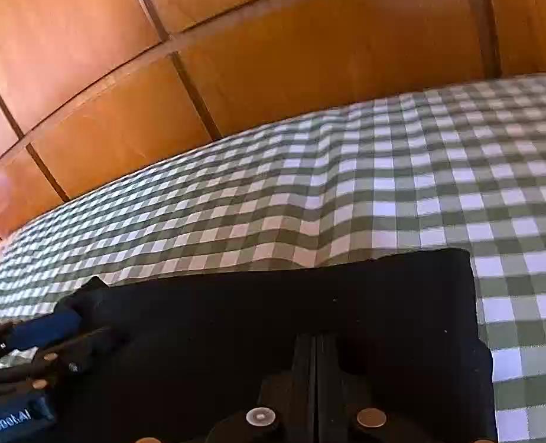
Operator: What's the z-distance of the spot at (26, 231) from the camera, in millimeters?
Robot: 626 mm.
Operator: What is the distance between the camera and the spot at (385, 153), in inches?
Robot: 11.3 in.
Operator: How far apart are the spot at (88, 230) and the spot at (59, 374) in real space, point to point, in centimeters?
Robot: 33.0 cm.
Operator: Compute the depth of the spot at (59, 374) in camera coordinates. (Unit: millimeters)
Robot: 154 mm.
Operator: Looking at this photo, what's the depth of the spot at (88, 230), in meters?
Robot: 0.447 m.
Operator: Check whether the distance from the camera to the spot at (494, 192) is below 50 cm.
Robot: Yes.
